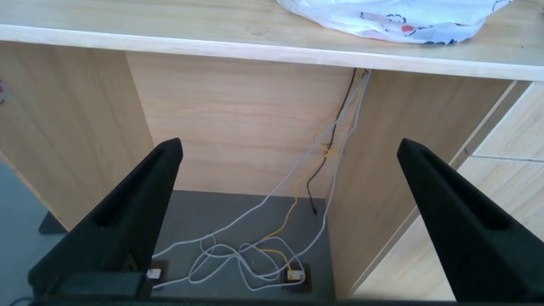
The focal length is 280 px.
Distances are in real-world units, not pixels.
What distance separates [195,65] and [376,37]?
0.624 metres

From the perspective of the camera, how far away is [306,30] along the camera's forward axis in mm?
346

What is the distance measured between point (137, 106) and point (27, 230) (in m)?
0.713

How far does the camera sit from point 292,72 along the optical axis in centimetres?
83.9

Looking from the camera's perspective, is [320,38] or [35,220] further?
[35,220]

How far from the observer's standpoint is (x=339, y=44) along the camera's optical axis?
327mm

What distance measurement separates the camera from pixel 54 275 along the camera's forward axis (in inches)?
2.59

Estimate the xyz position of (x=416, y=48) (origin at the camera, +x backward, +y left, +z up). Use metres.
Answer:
(-0.334, -0.174, 0.138)

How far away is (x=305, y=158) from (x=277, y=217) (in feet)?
0.960

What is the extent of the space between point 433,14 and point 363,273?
0.698 metres

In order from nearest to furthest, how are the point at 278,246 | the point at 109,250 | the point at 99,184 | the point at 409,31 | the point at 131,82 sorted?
the point at 109,250 → the point at 409,31 → the point at 99,184 → the point at 131,82 → the point at 278,246

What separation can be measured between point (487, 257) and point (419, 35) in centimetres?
33.3

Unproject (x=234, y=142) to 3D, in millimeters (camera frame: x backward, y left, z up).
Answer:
(-1060, 138, 74)

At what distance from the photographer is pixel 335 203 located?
3.613ft

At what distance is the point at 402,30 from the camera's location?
1.073 feet

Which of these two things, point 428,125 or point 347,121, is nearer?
point 428,125

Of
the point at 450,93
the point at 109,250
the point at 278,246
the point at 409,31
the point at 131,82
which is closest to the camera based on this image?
the point at 109,250

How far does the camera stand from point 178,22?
0.333 metres

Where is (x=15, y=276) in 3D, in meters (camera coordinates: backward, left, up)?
(-1.025, 0.923, -0.410)

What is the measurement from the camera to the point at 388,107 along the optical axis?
2.258ft

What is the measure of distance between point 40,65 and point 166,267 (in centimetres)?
79.0

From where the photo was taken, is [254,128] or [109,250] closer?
[109,250]

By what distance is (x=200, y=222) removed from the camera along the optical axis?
3.847 feet
